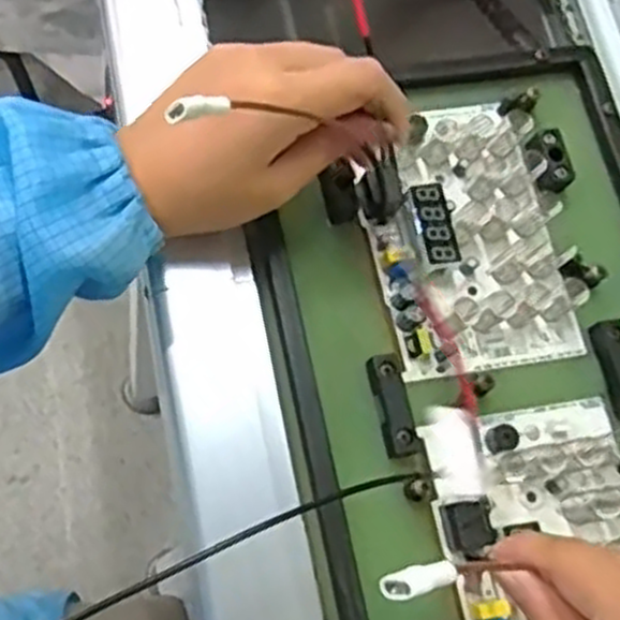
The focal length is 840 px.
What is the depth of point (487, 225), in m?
0.40
